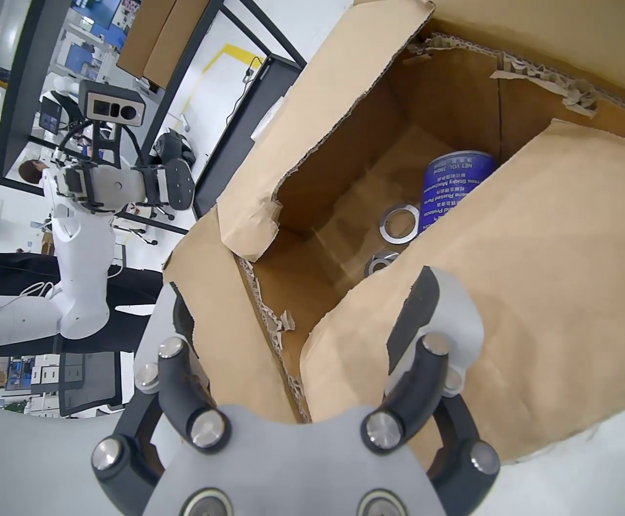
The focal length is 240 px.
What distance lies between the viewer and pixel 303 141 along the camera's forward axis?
196mm

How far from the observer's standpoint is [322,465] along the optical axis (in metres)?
0.052

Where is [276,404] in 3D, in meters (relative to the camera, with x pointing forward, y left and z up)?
(0.171, 0.024, -0.111)

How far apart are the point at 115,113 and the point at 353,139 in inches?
11.34

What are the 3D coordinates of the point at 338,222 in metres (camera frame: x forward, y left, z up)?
(0.354, -0.043, 0.044)

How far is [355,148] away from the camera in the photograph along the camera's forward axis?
1.010 feet

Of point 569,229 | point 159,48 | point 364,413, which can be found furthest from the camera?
point 159,48

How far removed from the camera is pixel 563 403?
8.7 centimetres

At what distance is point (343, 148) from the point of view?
30.0 centimetres

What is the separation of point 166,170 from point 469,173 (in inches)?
12.88

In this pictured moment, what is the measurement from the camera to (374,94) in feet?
0.861

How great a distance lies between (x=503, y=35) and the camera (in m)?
0.115

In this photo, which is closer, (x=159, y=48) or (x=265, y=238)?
(x=265, y=238)

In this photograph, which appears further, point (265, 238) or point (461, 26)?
point (265, 238)

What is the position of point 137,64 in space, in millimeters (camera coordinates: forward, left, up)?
(547, 430, 469)

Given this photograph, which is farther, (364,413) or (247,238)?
(247,238)

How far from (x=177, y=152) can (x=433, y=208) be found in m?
1.955

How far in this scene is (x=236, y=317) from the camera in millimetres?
215

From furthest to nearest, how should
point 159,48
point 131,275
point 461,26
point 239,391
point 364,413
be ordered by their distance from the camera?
point 131,275 → point 159,48 → point 239,391 → point 461,26 → point 364,413

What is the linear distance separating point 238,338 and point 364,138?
0.907 feet

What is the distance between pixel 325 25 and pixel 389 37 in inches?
66.38

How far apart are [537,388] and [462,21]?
201mm

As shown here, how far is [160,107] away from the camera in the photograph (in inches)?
24.00
